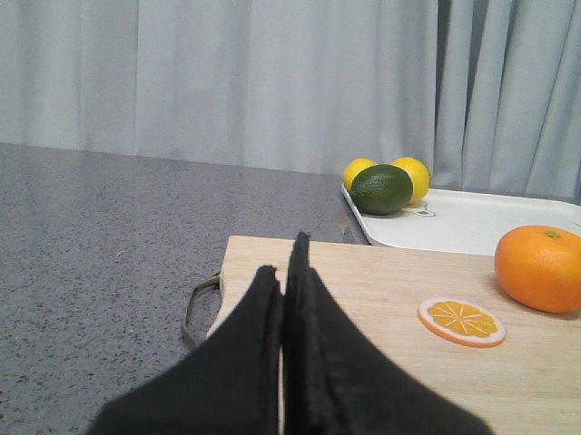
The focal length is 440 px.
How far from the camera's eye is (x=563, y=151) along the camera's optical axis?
0.82 meters

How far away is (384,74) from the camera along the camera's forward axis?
0.75 metres

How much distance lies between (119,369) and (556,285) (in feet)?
0.98

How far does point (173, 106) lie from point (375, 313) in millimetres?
556

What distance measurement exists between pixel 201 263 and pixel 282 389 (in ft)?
1.01

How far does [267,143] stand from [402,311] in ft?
1.66

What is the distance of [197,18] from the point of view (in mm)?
709

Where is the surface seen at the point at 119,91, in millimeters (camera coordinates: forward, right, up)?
(735, -282, 173)

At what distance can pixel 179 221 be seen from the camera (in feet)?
1.62

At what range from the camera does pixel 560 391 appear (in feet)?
0.83

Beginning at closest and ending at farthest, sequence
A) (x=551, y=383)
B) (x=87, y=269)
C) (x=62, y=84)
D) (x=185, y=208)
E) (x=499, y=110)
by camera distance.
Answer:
1. (x=551, y=383)
2. (x=87, y=269)
3. (x=185, y=208)
4. (x=62, y=84)
5. (x=499, y=110)

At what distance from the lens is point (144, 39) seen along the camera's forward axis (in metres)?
0.71

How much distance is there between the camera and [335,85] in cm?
75.2

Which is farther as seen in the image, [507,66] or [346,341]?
[507,66]

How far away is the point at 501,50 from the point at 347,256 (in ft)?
1.80

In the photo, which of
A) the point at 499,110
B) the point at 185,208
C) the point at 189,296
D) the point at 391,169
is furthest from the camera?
the point at 499,110

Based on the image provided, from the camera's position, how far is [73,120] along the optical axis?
74.5 centimetres

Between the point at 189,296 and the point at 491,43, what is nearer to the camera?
the point at 189,296

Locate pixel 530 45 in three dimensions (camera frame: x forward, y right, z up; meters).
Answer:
(0.748, 0.399, 0.253)

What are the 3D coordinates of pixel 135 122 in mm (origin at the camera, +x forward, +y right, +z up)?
(752, -262, 126)

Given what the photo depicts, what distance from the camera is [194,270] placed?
15.02 inches

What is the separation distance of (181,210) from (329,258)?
0.22 m

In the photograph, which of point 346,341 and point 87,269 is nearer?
point 346,341
